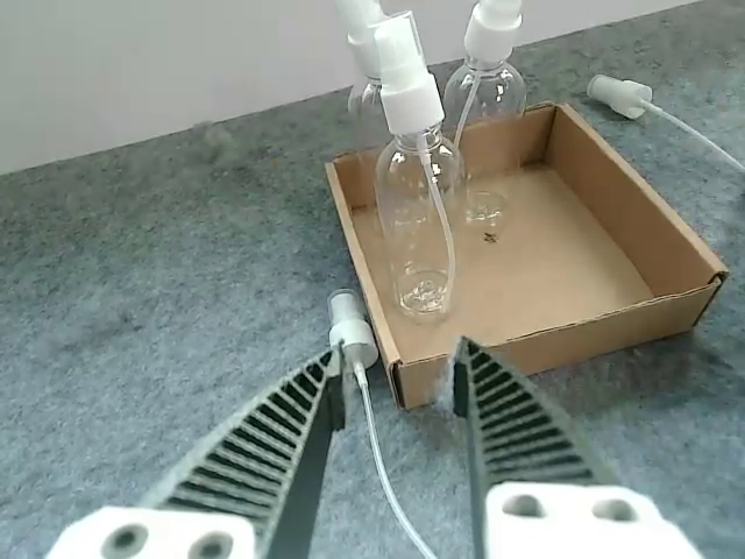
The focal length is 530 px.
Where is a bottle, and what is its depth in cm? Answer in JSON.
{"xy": [420, 165], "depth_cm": 21.6}
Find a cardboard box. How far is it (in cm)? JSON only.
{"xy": [596, 270], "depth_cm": 28.1}
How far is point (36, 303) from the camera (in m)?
0.321
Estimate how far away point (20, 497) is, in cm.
24.0
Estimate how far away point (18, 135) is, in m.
0.403
